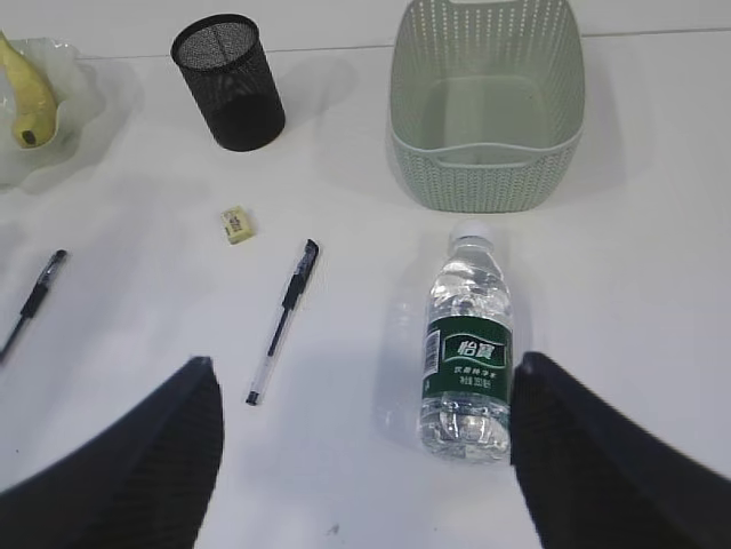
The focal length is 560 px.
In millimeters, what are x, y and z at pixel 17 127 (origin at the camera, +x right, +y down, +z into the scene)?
(-335, -122, 541)

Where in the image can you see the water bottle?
[465,344]

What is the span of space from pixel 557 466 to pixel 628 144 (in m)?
0.48

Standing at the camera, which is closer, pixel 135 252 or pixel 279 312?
pixel 279 312

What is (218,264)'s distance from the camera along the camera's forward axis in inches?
19.81

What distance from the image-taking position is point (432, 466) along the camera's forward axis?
386mm

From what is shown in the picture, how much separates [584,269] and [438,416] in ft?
0.61

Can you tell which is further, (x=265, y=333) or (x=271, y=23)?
(x=271, y=23)

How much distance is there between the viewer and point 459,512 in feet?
1.21

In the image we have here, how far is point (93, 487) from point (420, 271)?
1.332 ft

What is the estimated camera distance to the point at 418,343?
436 millimetres

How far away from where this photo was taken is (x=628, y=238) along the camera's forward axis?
0.46 metres

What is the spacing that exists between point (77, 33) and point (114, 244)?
1.209ft

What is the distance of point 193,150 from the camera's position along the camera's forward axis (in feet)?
1.93

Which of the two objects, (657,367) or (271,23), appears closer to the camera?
(657,367)

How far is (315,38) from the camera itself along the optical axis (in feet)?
2.15

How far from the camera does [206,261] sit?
507mm

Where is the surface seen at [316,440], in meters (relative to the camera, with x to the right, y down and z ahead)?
(-0.037, 0.134, 0.406)
